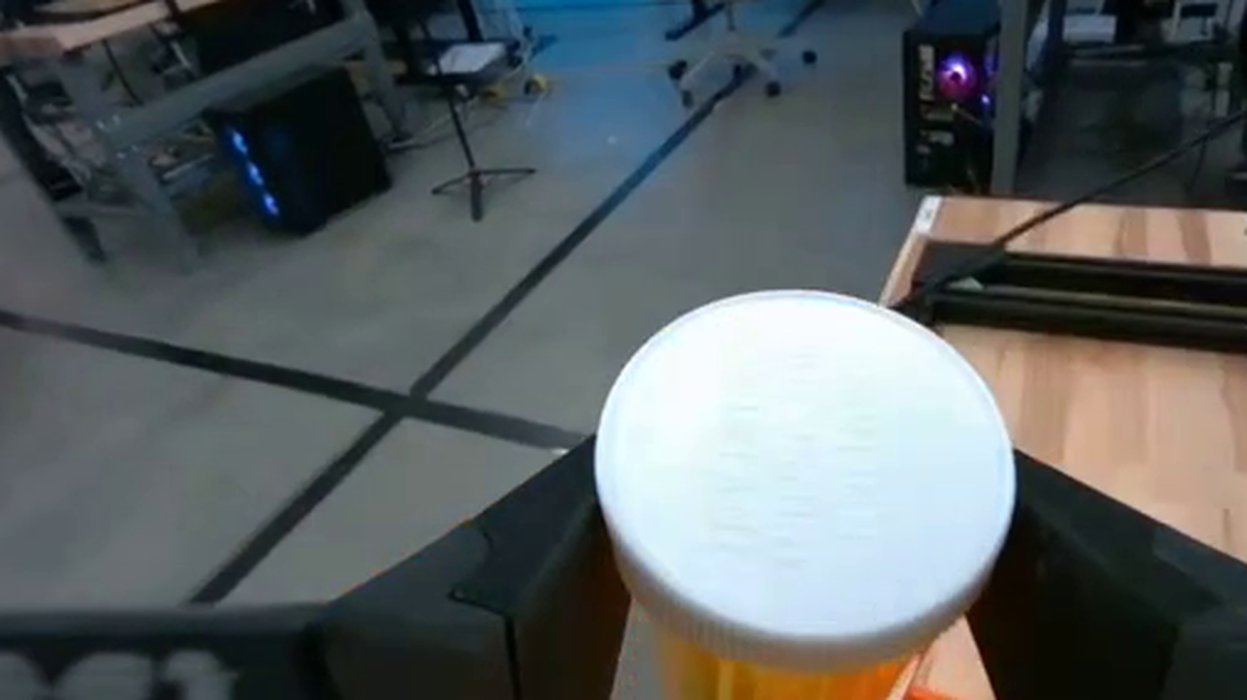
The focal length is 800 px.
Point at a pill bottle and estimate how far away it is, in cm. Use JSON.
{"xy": [806, 512], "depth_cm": 7.4}
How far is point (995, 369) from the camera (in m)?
0.522
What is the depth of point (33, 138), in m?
2.690
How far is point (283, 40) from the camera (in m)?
2.868
